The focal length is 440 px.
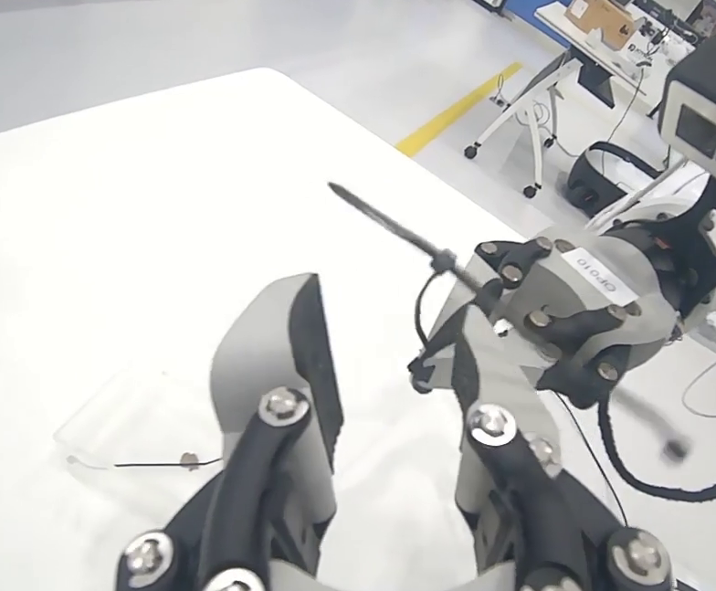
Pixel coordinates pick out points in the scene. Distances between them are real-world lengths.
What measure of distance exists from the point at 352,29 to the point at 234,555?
365.1cm

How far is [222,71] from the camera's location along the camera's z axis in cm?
207.0

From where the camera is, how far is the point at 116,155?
1.549 ft

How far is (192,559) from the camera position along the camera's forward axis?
0.07m

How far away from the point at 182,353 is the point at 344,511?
0.18m

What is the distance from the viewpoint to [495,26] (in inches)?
203.47

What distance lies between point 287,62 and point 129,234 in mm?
2327

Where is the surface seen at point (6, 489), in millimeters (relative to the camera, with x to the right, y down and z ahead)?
(-205, 113, 255)

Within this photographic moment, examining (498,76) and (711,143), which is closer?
(711,143)

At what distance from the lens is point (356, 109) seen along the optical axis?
2368mm

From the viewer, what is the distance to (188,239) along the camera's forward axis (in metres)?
0.44

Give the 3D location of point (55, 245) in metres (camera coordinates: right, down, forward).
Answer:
(-0.251, -0.042, 0.376)

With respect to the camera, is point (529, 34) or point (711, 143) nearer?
point (711, 143)

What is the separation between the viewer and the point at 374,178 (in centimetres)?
64.8

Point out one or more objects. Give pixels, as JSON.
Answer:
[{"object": "black zip tie", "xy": [385, 220]}, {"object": "clear plastic bag", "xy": [120, 417]}]

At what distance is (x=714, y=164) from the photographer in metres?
0.14

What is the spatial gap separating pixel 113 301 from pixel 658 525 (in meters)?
1.69

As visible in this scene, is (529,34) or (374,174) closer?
(374,174)
